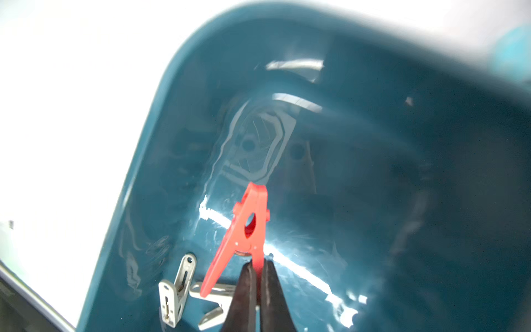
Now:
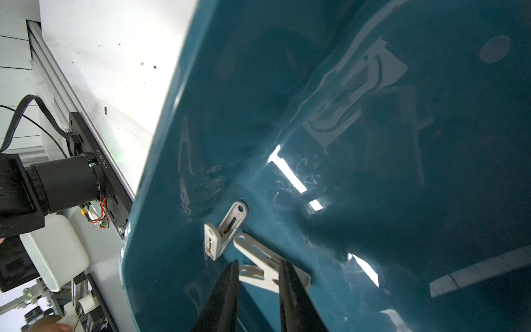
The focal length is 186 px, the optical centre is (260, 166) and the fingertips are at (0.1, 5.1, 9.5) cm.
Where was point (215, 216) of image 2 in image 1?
[167, 278]
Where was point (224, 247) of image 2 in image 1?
[182, 306]
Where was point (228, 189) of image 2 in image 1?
[174, 246]
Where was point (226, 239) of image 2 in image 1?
[182, 296]
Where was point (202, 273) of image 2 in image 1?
out of view
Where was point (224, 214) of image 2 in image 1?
[175, 272]
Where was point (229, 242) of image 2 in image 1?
[186, 297]
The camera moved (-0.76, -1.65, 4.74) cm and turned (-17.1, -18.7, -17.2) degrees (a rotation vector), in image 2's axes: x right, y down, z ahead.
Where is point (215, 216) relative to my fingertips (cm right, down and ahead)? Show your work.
In image 1: (167, 278)
Lens distortion: small, but non-square pixels can throw off triangulation
Depth ≈ 13.9 cm
Right of the camera ≈ -3.4 cm
Down from the camera ≈ 3.5 cm
Offset = (right, down, depth) − fingertips = (-3.4, 3.5, 13.9) − (0.1, 5.1, 9.5) = (-3.5, -1.6, 4.4) cm
Is that point where the fingertips would close? no
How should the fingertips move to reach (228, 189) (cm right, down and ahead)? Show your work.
In image 1: (174, 246)
Lens distortion: small, but non-square pixels can throw off triangulation
Depth ≈ 12.6 cm
Right of the camera ≈ -2.2 cm
Down from the camera ≈ 1.4 cm
Offset = (right, down, depth) − fingertips = (-2.2, 1.4, 12.6) − (0.1, 5.1, 9.5) = (-2.3, -3.7, 3.1) cm
Is that point where the fingertips would close? no
